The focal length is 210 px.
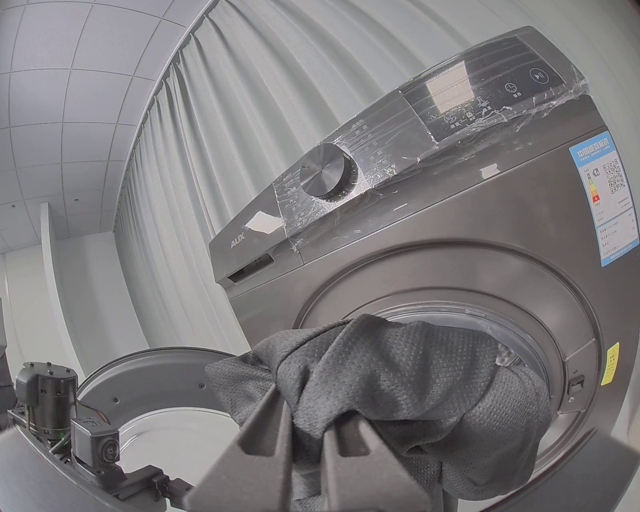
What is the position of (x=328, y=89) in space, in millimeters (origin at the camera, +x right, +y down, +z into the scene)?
(45, -680, 728)

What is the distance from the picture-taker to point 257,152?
0.946 meters

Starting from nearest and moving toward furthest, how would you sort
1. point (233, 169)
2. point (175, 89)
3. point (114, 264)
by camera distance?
point (233, 169)
point (175, 89)
point (114, 264)

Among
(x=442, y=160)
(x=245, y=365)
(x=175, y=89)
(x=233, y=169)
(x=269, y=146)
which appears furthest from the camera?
(x=175, y=89)

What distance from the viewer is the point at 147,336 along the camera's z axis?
2.583 m

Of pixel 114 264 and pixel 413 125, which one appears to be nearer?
pixel 413 125

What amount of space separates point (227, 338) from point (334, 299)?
51.06 inches

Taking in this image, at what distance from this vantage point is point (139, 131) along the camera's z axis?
1648 mm

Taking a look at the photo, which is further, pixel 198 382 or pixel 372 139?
pixel 198 382

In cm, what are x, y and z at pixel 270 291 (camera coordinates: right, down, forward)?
(-7.5, 5.4, 31.1)

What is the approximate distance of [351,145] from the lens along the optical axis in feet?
0.680

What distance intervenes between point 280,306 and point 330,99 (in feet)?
2.773

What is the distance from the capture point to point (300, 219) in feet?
0.808

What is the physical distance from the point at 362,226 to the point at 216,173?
3.746 feet

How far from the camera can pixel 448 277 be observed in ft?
0.628

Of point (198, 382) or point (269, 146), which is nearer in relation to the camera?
point (198, 382)

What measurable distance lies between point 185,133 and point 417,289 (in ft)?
5.491

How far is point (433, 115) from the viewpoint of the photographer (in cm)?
15.8

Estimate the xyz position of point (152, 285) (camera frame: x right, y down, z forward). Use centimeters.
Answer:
(-192.3, 31.9, 195.2)

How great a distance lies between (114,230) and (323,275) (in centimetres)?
475.0

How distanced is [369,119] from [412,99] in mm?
47

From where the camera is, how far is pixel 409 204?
0.189 meters

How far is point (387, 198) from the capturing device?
0.198m
